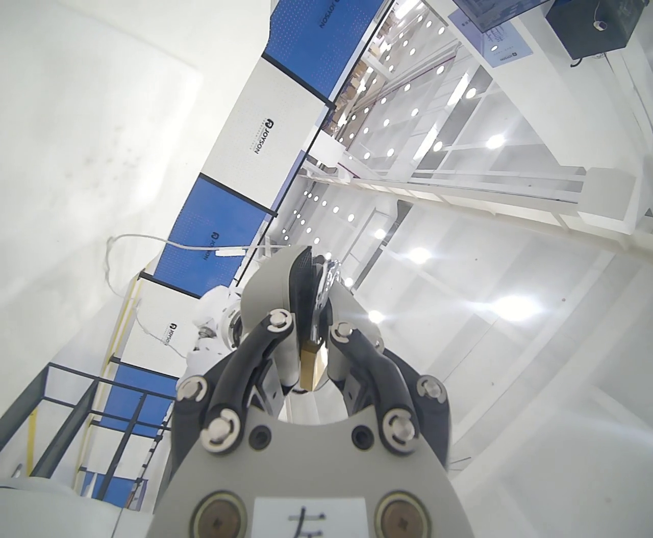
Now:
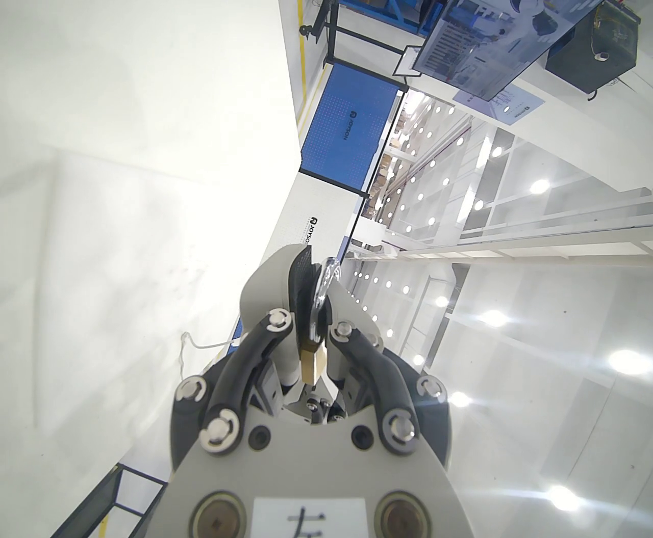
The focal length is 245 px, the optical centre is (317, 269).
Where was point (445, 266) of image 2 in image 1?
[391, 201]
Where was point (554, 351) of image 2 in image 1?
[458, 289]
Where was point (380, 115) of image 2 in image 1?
[367, 9]
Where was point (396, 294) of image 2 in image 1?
[341, 220]
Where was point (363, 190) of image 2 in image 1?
[330, 99]
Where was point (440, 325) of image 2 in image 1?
[373, 255]
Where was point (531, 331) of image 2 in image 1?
[445, 271]
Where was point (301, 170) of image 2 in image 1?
[264, 55]
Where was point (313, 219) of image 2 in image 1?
[269, 121]
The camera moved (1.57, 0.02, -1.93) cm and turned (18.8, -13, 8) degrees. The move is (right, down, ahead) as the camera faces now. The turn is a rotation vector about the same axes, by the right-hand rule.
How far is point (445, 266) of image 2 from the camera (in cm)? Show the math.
Same point in image 1: (391, 201)
Lens distortion: small
Corrected for the turn = (391, 201) rotated by (-18.8, 13, -8) degrees = (447, 267)
Disparity in x = 447 − 445 = 2 px, too small to triangulate
Depth ≈ 680.8 cm
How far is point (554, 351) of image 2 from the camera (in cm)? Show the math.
Same point in image 1: (458, 289)
Lens distortion: too large to triangulate
Depth ≈ 428.9 cm
